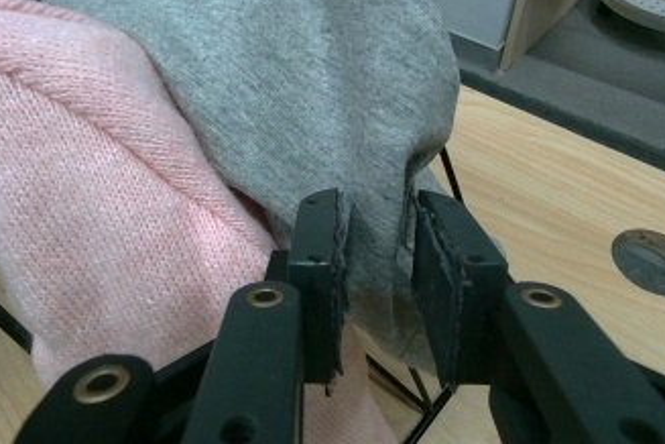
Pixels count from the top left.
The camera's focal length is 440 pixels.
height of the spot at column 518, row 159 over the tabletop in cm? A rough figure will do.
0

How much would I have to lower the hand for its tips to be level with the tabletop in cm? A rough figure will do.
15

